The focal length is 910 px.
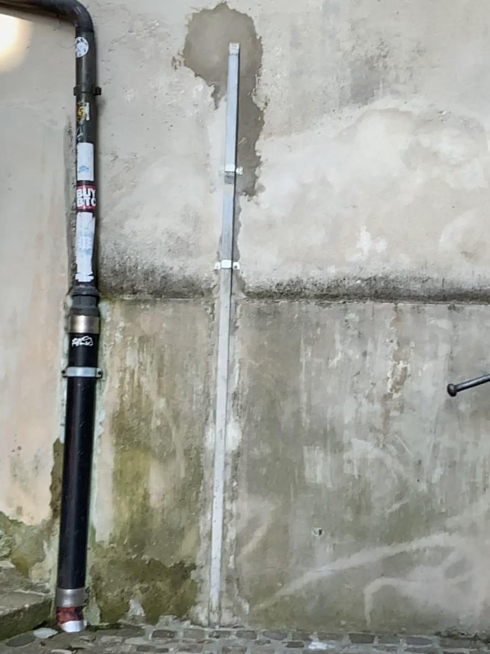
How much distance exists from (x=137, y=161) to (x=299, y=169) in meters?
0.66

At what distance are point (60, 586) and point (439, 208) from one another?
2.11 metres

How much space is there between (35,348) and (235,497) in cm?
99

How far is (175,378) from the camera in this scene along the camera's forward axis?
3618 millimetres

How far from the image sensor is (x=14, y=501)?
366 centimetres

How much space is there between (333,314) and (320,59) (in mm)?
1053

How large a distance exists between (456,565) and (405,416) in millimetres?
609

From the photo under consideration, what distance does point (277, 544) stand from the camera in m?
3.53

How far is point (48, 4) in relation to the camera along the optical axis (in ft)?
12.4

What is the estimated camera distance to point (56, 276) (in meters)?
3.68

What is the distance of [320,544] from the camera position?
3525 mm

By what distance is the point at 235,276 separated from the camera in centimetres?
365

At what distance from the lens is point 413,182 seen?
367 cm

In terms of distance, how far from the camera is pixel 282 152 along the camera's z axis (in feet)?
12.1

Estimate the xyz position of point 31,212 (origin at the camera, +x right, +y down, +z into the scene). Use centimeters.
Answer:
(-86, -46, 374)

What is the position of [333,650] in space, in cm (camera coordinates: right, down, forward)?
(32, 116, 323)

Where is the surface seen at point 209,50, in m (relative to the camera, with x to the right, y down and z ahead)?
(-0.14, -1.13, 3.74)

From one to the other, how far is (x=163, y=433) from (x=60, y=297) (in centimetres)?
68
